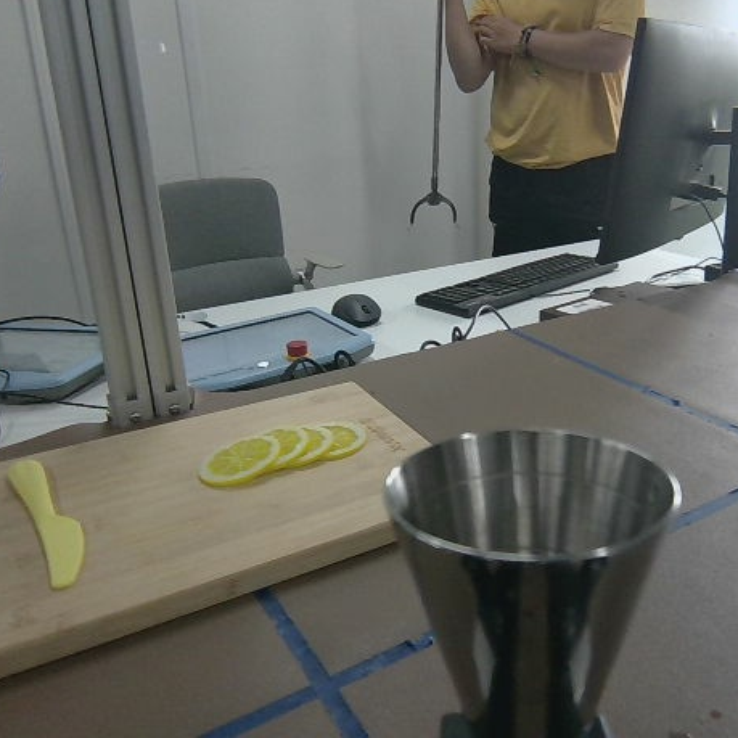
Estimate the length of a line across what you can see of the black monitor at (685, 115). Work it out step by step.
Actual size: about 31.1 cm
Edge pixels: (663, 245), (701, 28)
Size in the image = sqrt((701 - 663)^2 + (245 - 28)^2) = 220 px
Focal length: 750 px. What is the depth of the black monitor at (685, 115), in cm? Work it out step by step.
Distance from the camera = focal length * actual size / size in the image = 750 * 31.1 / 220 = 106.0 cm
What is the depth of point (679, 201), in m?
1.17
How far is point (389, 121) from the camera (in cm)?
279.7
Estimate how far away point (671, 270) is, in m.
1.51
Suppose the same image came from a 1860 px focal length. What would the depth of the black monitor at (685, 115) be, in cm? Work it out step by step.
Distance from the camera = focal length * actual size / size in the image = 1860 * 31.1 / 220 = 262.9 cm
